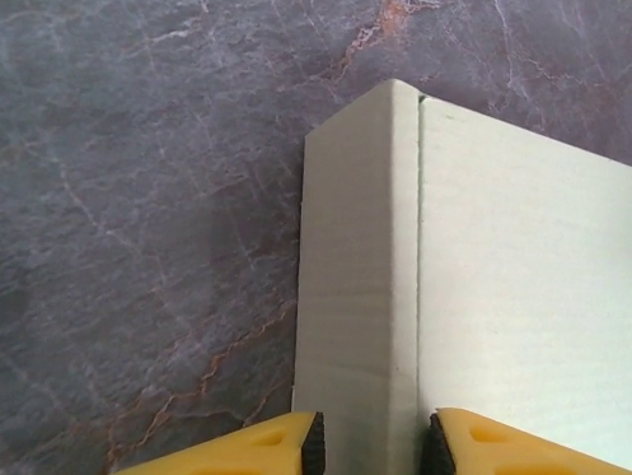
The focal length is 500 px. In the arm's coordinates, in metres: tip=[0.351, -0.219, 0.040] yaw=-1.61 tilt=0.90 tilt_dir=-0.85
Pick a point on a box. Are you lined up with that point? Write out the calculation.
Box: at (563, 325)
Going straight down, the gripper lands at: (372, 434)
Gap right in the picture ≈ 0.049 m
Gap up in the picture ≈ 0.019 m
Picture right, in the arm's axes = (cos(yaw), sin(yaw)) = (cos(-1.61), sin(-1.61)) = (-0.039, -0.999)
Picture up, in the arm's axes = (-sin(yaw), cos(yaw)) = (0.999, -0.039)
Move = gap right × picture right + gap up × picture up = 0.049 × (-0.039, -0.999) + 0.019 × (0.999, -0.039) = (0.017, -0.050) m
New position = tip + move = (0.351, -0.219) + (0.017, -0.050) = (0.368, -0.269) m
Length of the move = √(0.017² + (-0.050)²) = 0.053 m
Lined up (within 0.02 m)? 0.053 ≥ 0.02, so no
